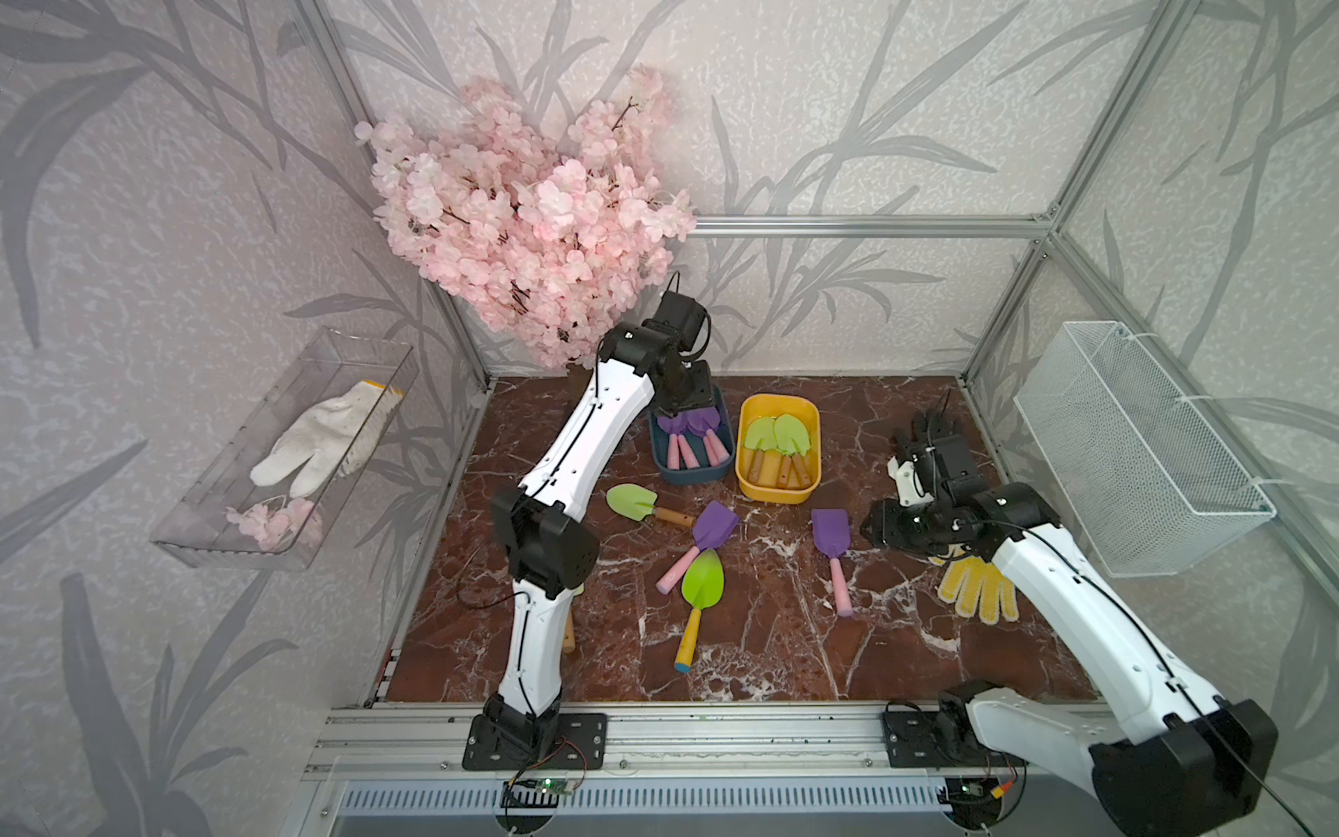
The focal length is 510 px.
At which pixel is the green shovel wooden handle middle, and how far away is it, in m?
(781, 426), 1.118 m
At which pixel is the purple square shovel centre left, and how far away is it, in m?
(676, 427), 1.114 m
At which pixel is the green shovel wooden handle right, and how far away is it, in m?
(798, 431), 1.112 m
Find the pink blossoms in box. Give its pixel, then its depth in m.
(300, 524), 0.569 m
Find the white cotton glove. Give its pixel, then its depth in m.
(337, 432), 0.711 m
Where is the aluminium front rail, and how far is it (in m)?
(345, 743), 0.764 m
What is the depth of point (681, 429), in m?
1.11
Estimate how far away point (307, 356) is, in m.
0.73
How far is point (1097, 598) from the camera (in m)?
0.46
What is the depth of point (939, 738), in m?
0.73
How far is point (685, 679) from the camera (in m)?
0.81
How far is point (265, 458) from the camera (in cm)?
64.1
